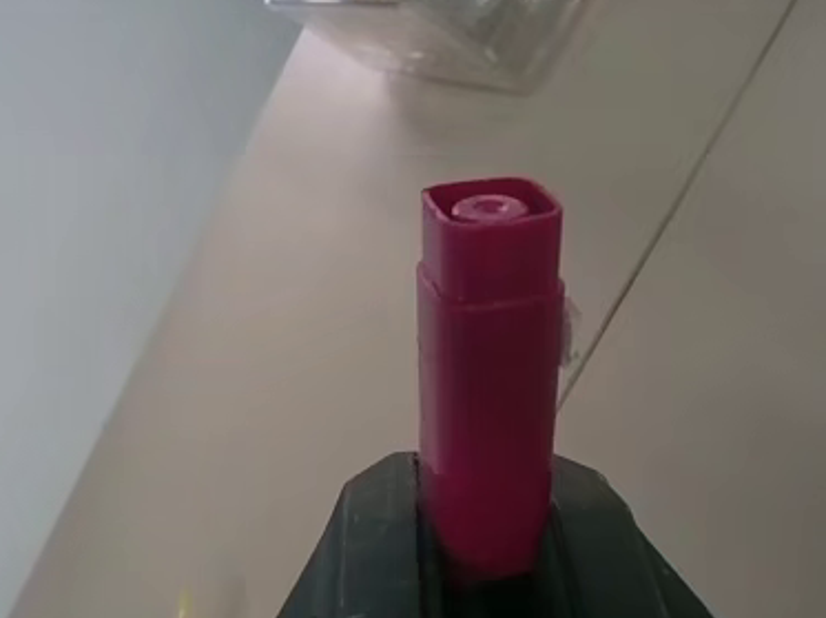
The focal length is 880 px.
- the pink-ended pen longest dimension: 3.3 centimetres
- the pink-ended pen - width: 1.1 centimetres
